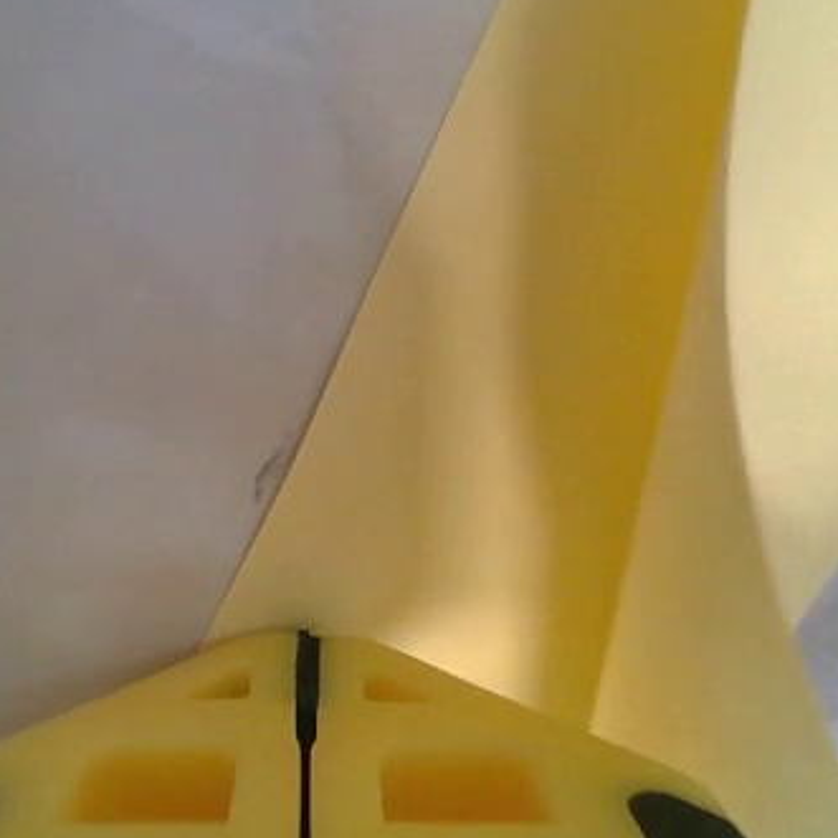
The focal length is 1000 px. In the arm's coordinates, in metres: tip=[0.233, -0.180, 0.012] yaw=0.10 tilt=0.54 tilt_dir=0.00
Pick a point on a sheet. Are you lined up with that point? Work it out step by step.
Sheet: pixel (621, 343)
Spot straight below the gripper: (298, 672)
Error right in the image ≈ 0.035 m
Error up in the image ≈ 0.027 m
Image right, in the arm's axes = (cos(yaw), sin(yaw)) = (cos(0.10), sin(0.10)) = (0.995, 0.100)
Image up, in the arm's axes = (-sin(yaw), cos(yaw)) = (-0.100, 0.995)
Move = error right * image right + error up * image up = 0.035 * (0.995, 0.100) + 0.027 * (-0.100, 0.995) = (0.032, 0.030) m
Target = tip + move = (0.233, -0.180) + (0.032, 0.030) = (0.265, -0.150) m
Distance to move = sqrt(0.032^2 + 0.030^2) = 0.044 m
Lined up (within 0.02 m)? 0.044 >= 0.02, so no
